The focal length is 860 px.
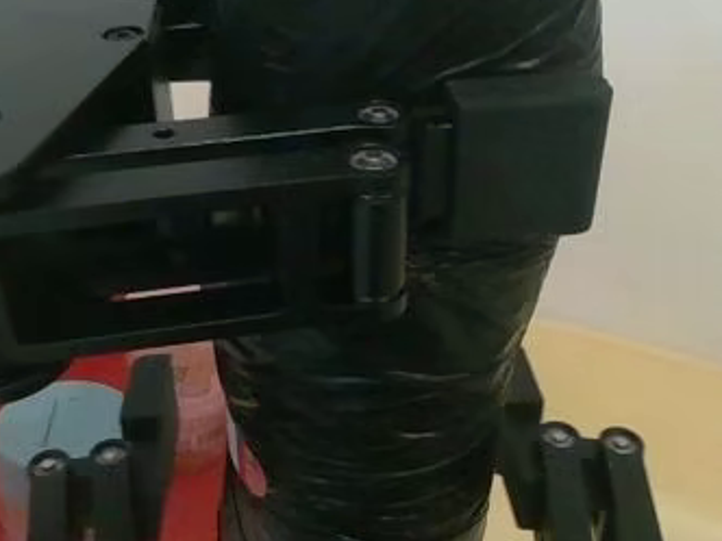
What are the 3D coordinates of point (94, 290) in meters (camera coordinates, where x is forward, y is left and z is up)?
(0.087, 0.028, -0.002)

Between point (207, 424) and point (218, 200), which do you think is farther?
point (207, 424)

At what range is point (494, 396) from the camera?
147 mm

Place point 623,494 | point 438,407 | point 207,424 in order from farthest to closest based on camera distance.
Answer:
1. point 207,424
2. point 623,494
3. point 438,407

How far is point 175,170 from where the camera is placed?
0.08 metres

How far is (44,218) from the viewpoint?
0.08 meters

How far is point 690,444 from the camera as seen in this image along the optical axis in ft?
1.33

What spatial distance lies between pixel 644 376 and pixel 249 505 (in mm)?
294

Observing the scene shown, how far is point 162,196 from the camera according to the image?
0.08 meters

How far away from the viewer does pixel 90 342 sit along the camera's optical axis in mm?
85

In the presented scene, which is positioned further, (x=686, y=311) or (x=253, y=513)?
(x=686, y=311)

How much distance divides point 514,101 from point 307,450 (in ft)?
0.21

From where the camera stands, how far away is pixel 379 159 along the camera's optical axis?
85 millimetres

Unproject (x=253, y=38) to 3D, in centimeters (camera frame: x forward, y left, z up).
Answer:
(9.9, 1.3, 2.7)

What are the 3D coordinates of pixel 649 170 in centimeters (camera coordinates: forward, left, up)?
(43.4, -14.2, 5.0)

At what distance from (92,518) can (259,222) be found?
7.5cm

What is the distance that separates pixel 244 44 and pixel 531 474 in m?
0.09

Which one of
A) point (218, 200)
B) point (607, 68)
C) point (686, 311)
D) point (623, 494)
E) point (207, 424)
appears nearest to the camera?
point (218, 200)

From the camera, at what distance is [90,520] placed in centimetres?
13.9

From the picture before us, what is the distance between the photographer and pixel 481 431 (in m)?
0.15

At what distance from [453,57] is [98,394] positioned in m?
0.25
